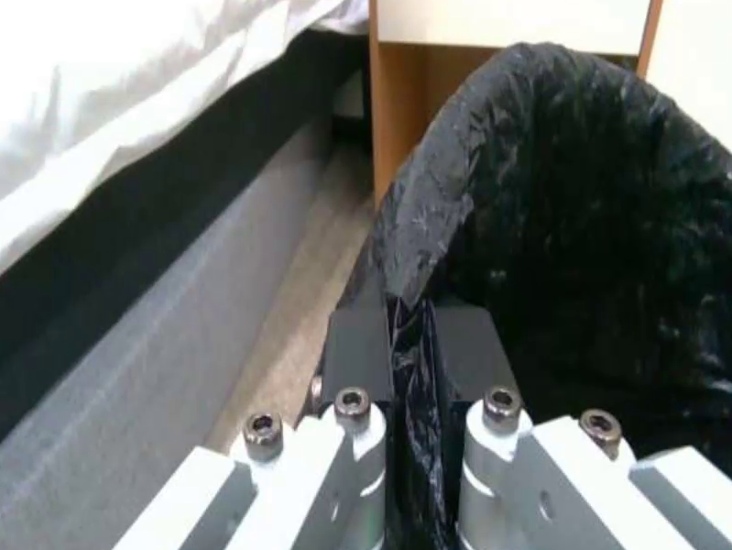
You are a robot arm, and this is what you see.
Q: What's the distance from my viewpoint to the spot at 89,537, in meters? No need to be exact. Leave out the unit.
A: 0.40
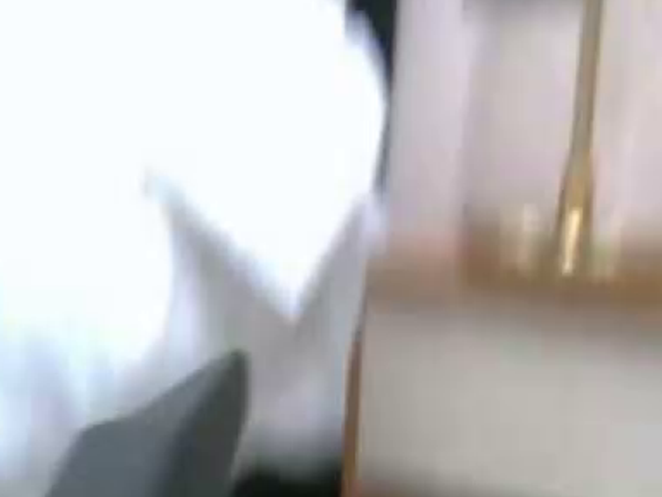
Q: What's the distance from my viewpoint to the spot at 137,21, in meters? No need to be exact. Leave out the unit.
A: 0.57
